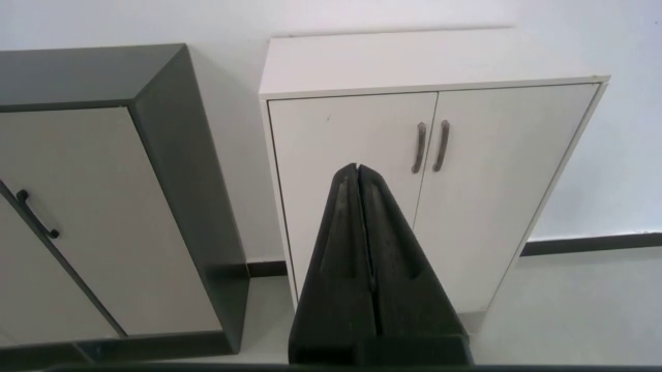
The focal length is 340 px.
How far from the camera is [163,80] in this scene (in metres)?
0.63

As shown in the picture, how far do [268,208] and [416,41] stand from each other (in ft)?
2.09

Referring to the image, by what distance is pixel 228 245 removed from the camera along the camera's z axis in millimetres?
1016

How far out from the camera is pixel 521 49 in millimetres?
661

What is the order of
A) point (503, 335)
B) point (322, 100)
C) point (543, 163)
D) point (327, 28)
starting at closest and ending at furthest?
point (322, 100), point (543, 163), point (327, 28), point (503, 335)

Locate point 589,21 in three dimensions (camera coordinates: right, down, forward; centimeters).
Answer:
(61.1, -39.8, 78.8)

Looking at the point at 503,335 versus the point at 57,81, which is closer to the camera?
the point at 57,81

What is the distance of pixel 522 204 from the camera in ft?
2.33

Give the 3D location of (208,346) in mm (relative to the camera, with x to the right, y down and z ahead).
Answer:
(-347, 459, 1041)

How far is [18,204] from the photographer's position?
0.64m

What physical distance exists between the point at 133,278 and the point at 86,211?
8.37 inches

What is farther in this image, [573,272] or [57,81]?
[573,272]

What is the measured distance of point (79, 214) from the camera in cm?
66.4

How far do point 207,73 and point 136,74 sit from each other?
22.5cm

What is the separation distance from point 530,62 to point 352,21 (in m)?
0.37

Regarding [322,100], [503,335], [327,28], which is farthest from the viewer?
[503,335]

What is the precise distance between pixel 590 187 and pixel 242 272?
1.20 metres

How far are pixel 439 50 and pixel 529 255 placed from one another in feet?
3.22

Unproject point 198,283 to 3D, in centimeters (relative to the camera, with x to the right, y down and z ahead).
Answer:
(-29.7, 21.3, 81.9)

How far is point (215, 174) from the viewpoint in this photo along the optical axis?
3.042ft

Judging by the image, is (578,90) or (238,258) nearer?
(578,90)

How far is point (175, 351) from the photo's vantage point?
1055 millimetres

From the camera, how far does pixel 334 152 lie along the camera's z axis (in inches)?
23.73
